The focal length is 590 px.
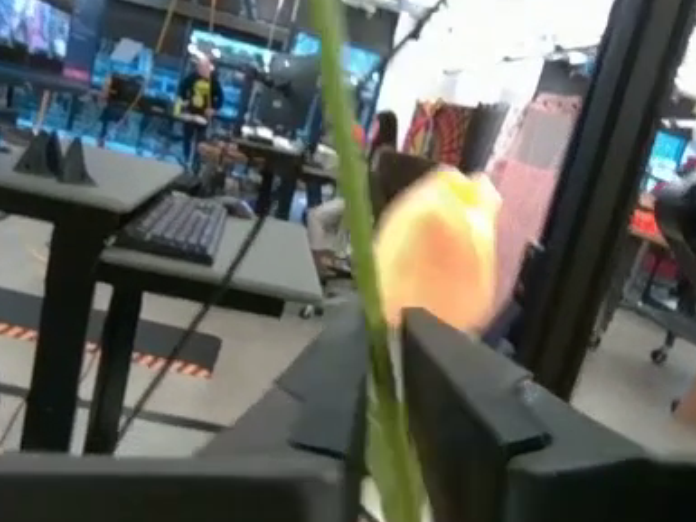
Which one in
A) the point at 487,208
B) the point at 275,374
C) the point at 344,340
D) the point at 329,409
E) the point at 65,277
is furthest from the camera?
the point at 275,374

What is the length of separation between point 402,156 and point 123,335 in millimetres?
2351

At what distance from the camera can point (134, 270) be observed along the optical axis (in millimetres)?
879

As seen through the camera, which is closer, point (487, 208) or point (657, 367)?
point (487, 208)

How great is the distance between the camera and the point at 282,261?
3.600 ft

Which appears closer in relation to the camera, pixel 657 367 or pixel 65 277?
pixel 65 277

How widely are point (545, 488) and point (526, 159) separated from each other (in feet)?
13.61

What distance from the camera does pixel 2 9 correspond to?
922mm

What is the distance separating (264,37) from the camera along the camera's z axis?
15.192 feet

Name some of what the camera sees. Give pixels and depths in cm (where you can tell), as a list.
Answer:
- cream-yellow blossom (440, 246): 14.5 cm
- thin green stem (349, 165)

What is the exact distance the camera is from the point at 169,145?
4668 mm

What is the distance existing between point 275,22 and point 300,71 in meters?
1.62

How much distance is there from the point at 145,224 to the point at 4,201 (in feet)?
0.70

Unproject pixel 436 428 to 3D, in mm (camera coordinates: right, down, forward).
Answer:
(13, 24, 85)

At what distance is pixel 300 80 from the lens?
10.719 feet

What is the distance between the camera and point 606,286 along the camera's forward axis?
0.33m

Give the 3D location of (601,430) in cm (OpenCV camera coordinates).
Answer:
(2.7, 1.8, 6.5)

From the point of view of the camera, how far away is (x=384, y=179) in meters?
3.40
